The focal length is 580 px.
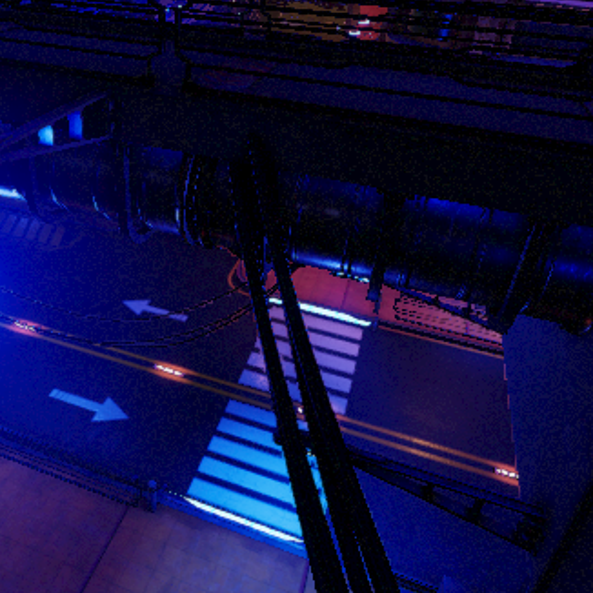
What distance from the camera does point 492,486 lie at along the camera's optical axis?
19.5 m

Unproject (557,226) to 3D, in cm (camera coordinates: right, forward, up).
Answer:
(283, 695, 84)

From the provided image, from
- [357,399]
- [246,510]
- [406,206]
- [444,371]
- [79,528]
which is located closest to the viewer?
[406,206]

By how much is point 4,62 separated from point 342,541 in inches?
265

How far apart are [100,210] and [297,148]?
327cm

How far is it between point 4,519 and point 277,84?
46.1 ft

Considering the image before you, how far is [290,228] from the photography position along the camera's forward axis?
7418 mm

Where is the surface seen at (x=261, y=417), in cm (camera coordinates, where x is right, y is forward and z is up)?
(-133, 2020, -389)

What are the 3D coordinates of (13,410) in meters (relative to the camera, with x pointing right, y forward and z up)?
(-9.38, 18.67, -3.71)

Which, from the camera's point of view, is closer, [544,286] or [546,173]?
[546,173]

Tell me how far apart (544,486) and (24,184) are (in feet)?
25.6

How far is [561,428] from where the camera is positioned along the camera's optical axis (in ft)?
25.4

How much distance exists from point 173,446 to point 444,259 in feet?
45.1

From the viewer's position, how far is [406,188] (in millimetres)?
6472

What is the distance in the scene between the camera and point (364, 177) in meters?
6.50

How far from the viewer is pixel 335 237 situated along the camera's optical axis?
7.35 meters

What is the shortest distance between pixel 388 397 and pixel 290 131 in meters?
16.7

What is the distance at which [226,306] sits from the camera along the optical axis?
978 inches

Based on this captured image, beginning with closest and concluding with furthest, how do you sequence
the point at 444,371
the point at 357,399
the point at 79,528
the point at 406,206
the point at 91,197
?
the point at 406,206
the point at 91,197
the point at 79,528
the point at 357,399
the point at 444,371

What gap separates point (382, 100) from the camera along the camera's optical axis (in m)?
7.57

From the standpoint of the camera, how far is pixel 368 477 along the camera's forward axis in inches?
749

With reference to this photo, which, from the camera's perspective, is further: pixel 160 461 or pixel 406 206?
pixel 160 461

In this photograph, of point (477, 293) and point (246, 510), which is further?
point (246, 510)
